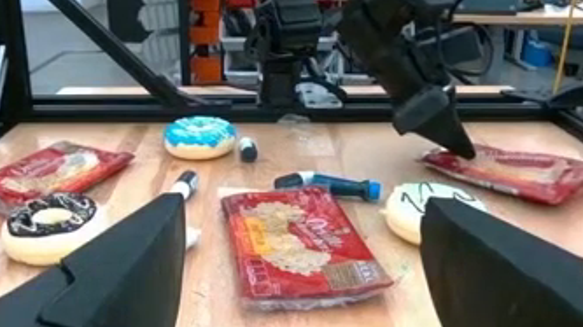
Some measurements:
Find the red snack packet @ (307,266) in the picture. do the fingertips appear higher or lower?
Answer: In the picture, the fingertips appear higher than the red snack packet @ (307,266).
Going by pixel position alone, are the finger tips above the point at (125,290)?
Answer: Yes.
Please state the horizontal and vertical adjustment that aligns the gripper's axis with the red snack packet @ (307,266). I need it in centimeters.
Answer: 3.3 centimeters right and 18.8 centimeters down, roughly.
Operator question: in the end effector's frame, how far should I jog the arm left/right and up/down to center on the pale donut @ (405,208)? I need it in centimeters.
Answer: To line the gripper up with the pale donut @ (405,208) in its own frame, it should move 12.0 centimeters right and 17.9 centimeters down.
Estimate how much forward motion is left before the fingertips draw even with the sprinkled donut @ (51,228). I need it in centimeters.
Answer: 28.8 centimeters forward.
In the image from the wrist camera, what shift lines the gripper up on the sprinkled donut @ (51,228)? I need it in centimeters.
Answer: Move 16.4 centimeters left and 18.1 centimeters down to align with the sprinkled donut @ (51,228).
